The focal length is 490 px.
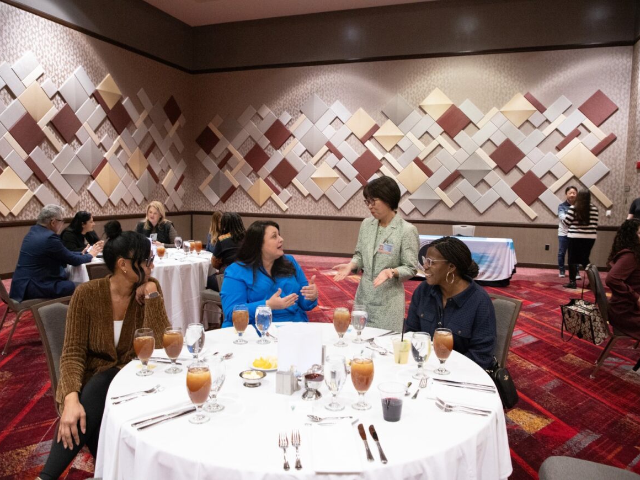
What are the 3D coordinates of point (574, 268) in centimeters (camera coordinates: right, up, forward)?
(335, -38, 647)

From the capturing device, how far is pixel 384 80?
8445 mm

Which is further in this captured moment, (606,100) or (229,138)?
(229,138)

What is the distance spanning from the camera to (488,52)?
7.92m

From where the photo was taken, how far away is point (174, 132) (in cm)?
908

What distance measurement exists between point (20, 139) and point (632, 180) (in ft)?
28.0

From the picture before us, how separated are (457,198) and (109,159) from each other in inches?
223

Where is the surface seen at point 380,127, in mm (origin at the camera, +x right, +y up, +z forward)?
(1048, 1959, 8467)

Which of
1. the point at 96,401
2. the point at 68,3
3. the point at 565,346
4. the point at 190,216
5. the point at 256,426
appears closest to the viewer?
the point at 256,426

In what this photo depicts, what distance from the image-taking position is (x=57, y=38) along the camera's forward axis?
6.62m

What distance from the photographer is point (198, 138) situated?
953cm

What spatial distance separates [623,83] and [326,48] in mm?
4786

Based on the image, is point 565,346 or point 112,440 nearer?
point 112,440

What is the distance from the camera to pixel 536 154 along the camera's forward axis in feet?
25.6

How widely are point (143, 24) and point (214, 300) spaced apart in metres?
6.22

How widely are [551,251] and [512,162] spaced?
157 cm

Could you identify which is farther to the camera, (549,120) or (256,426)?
(549,120)

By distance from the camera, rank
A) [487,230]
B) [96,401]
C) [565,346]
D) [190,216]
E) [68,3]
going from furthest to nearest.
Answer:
[190,216]
[487,230]
[68,3]
[565,346]
[96,401]

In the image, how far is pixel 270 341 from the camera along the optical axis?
6.39ft

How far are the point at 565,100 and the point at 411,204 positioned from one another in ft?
9.41

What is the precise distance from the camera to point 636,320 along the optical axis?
322cm

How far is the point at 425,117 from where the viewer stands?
325 inches

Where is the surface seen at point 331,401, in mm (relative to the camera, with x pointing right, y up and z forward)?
(33, -457, 1375)
